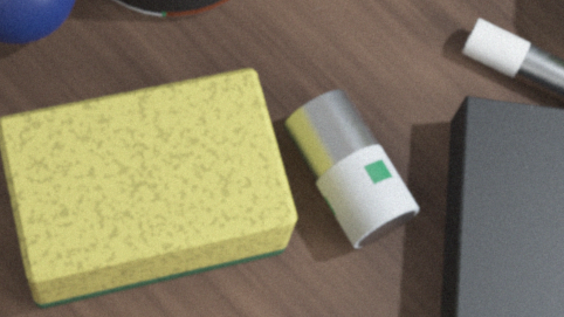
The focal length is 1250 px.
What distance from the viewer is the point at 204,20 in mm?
464

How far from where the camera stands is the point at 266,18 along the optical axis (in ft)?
1.534

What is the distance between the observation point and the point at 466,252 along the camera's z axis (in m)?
0.417

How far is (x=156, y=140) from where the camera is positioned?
406 mm

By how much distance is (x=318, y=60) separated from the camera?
46.4 cm

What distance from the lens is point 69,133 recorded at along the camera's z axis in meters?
0.403

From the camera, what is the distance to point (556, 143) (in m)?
0.435

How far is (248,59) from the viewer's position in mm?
461

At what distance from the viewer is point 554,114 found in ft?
1.440
